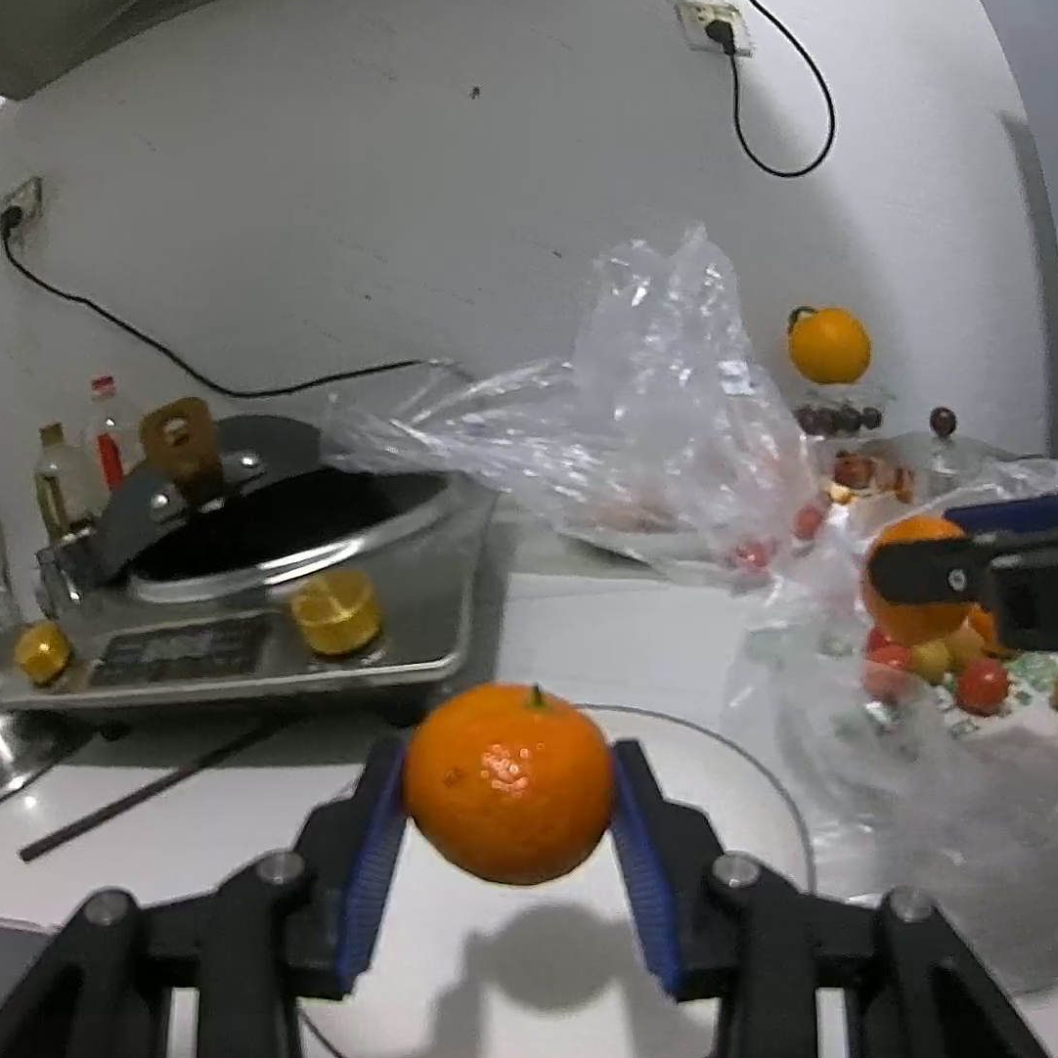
Prompt: Hauling the red tomato at pixel x=982, y=683 over to the orange at pixel x=508, y=775, which side of the red tomato at pixel x=982, y=683 is the leading side, left or right?
Response: left

Prompt: If the image's left-right axis were kept as is, which side of the red tomato at pixel x=982, y=683 would the orange at pixel x=508, y=775 be on: left or right?
Response: left

Prompt: If a cord tied at the lens exactly reached the red tomato at pixel x=982, y=683, would it be too short for the orange at pixel x=508, y=775?
Response: no

